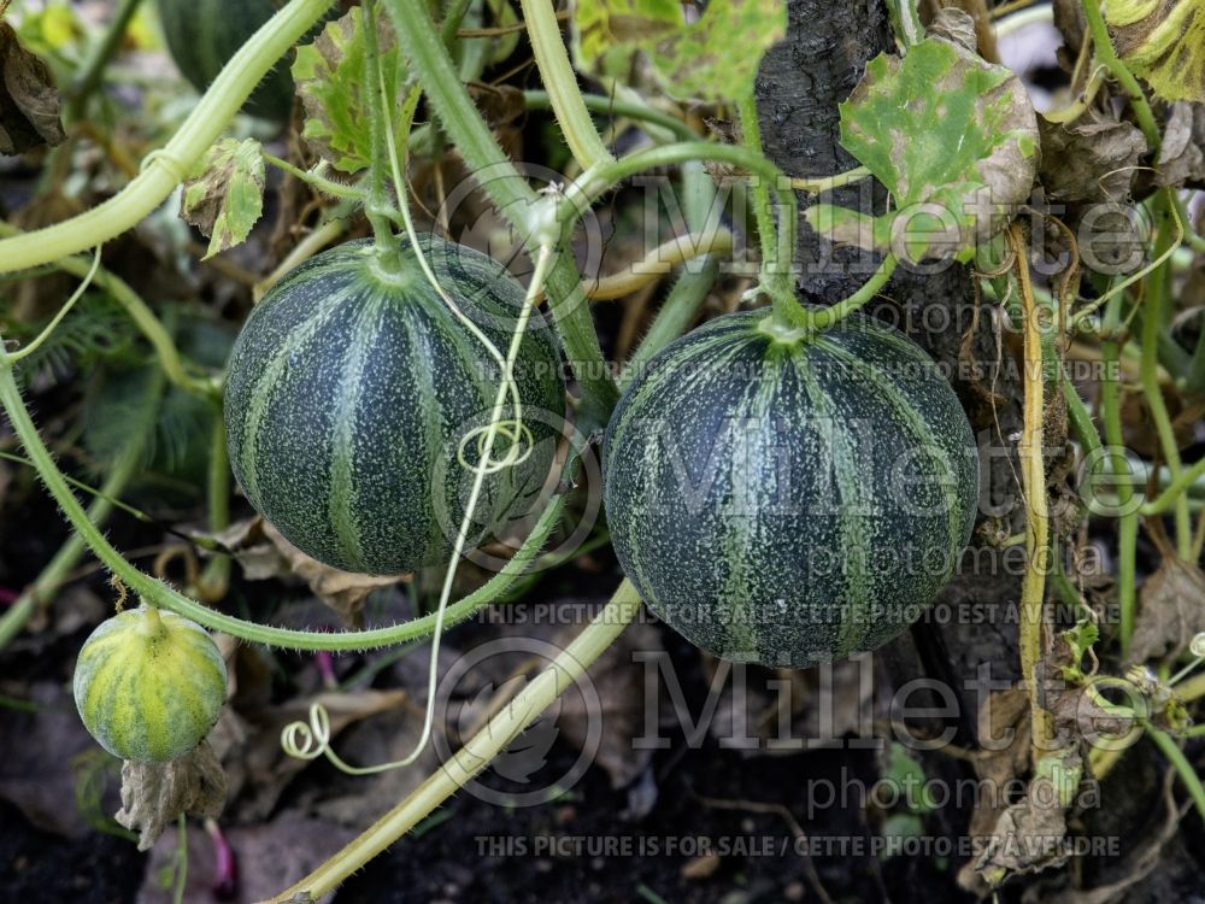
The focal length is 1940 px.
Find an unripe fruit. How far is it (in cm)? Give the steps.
Position in the image: (150, 685)
Opposite edges: (145, 606), (153, 762)
Span in the image = sqrt((153 - 145)^2 + (762 - 606)^2) = 156 px
Physical span: about 5.5 cm
Depth = focal length * physical span / span in the image = 1940 * 5.5 / 156 = 68.4 cm
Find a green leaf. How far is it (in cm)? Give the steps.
Position in the image: (935, 151)
Opposite edges: (885, 252), (979, 57)
Span in the image = sqrt((979 - 885)^2 + (252 - 57)^2) = 216 px
Physical span: about 6.9 cm
Depth = focal length * physical span / span in the image = 1940 * 6.9 / 216 = 62.0 cm
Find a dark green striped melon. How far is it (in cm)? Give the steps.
Position in the image: (788, 487)
Opposite edges: (604, 494), (976, 483)
Span in the image = sqrt((976 - 604)^2 + (494 - 483)^2) = 372 px
Physical span: about 12.3 cm
Depth = focal length * physical span / span in the image = 1940 * 12.3 / 372 = 64.1 cm
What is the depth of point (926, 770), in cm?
85.9
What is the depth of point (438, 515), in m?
0.680
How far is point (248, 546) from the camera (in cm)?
86.1
